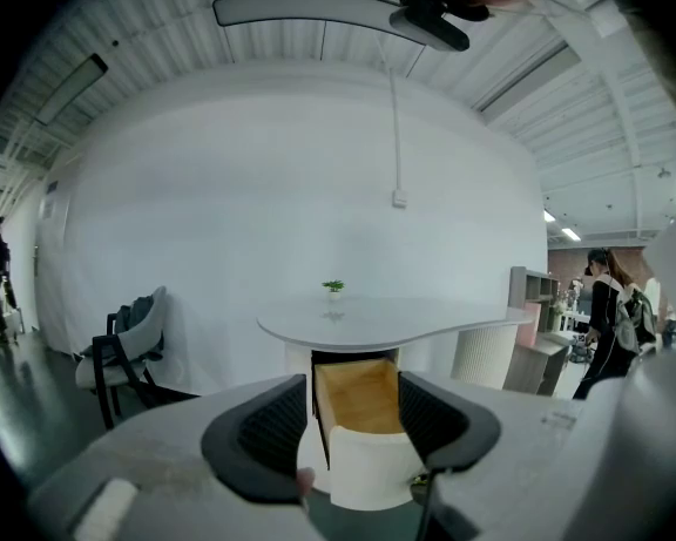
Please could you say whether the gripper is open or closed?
It is open.

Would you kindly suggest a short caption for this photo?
Gripper facing an open drawer beneath a white table

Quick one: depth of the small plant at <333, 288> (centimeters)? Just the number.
77.3

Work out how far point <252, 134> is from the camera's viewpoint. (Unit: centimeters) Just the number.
86.7

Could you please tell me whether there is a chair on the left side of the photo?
Yes, there is.

